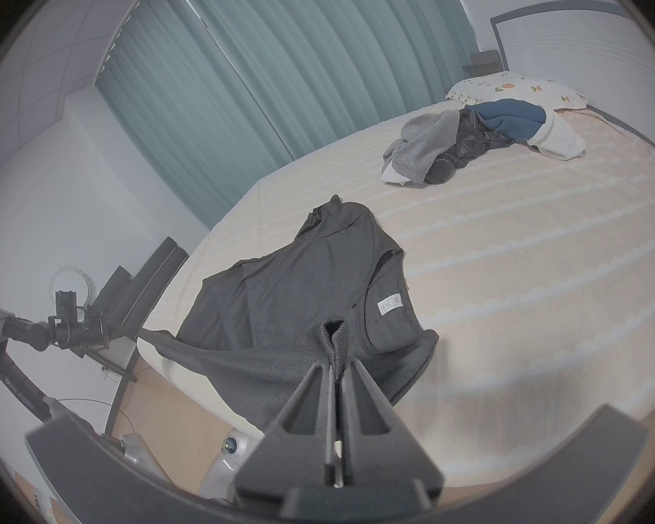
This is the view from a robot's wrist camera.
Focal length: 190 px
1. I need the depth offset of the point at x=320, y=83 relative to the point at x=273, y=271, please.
From the viewpoint, the point at x=320, y=83 is farther than the point at x=273, y=271 by approximately 0.674 metres.
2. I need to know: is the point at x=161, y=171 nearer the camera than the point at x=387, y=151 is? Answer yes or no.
no
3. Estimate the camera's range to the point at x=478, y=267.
The point at x=478, y=267 is at a depth of 0.204 metres.
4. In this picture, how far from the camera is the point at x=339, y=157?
In camera coordinates, the point at x=339, y=157 has a depth of 0.822 metres.
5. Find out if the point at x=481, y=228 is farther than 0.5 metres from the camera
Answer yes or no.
no
